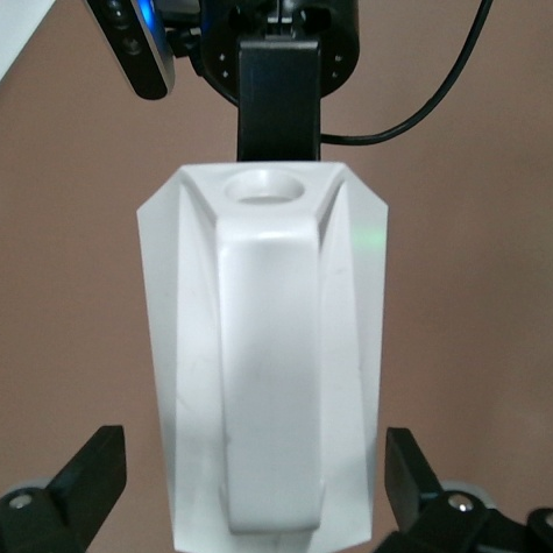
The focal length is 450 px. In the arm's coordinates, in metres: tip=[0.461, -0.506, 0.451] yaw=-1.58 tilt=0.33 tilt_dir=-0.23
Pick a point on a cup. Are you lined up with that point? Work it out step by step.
Cup: at (267, 348)
Spot straight below the gripper: (254, 455)
Gap right in the image ≈ 0.003 m
Gap up in the image ≈ 0.033 m
Image right, in the arm's axes = (cos(yaw), sin(yaw)) = (cos(-1.58), sin(-1.58)) = (-0.009, -1.000)
Image up, in the arm's axes = (-sin(yaw), cos(yaw)) = (1.000, -0.009)
Move = gap right · image right + gap up · image up = 0.003 · (-0.009, -1.000) + 0.033 · (1.000, -0.009) = (0.033, -0.003) m
Target = tip + move = (0.461, -0.506) + (0.033, -0.003) = (0.494, -0.509) m
Distance to move = √(0.033² + (-0.003)²) = 0.033 m
Lined up (within 0.02 m)? 0.033 ≥ 0.02, so no
